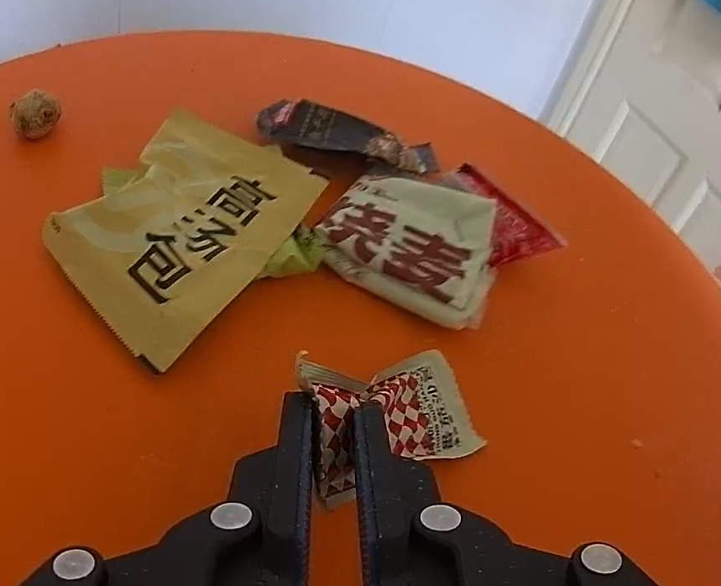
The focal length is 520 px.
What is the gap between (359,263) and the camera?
0.624 feet

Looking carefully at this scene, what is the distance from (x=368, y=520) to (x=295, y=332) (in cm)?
10.4

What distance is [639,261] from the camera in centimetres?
25.0

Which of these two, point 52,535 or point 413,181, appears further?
point 413,181

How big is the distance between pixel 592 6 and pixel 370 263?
1.12 meters

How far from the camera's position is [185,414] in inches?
5.93

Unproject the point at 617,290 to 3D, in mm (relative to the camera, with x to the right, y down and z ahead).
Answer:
(124, 0, 233)

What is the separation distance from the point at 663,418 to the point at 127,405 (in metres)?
0.20

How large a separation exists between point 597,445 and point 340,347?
10.3cm

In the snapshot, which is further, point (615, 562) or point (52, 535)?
point (52, 535)

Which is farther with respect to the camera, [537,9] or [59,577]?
[537,9]

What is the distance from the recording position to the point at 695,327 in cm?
22.6

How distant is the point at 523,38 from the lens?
39.95 inches

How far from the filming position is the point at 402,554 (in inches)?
2.91

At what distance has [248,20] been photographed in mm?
895

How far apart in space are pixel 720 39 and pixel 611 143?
460 millimetres

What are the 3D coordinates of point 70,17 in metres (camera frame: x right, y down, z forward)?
(-0.551, -0.527, 0.793)

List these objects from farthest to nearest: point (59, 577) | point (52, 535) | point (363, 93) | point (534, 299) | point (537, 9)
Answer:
point (537, 9), point (363, 93), point (534, 299), point (52, 535), point (59, 577)

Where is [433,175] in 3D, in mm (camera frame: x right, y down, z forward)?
(36, -57, 249)

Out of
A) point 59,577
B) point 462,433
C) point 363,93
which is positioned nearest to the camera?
point 59,577

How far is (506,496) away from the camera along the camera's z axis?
0.512 feet

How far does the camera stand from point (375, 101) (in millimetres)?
292

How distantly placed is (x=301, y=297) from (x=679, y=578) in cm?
17.9
